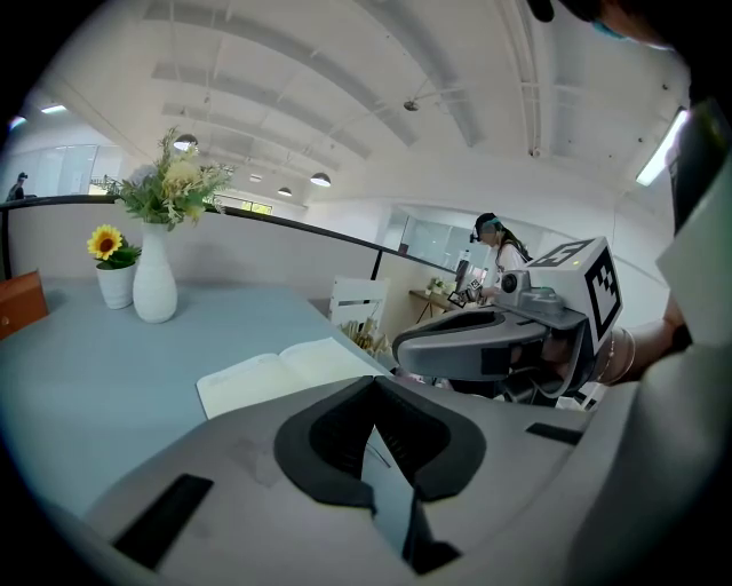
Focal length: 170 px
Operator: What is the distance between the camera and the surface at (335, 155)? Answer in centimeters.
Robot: Around 405.1 cm.
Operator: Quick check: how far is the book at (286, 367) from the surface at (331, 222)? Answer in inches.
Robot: Around 212.3 in.
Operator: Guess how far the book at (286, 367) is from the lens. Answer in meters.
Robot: Around 0.266 m.
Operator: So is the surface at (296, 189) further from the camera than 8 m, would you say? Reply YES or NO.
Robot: NO.
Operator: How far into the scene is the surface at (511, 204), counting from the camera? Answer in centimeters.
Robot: Around 230.8 cm.
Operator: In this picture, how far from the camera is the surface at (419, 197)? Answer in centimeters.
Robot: Around 341.2 cm.
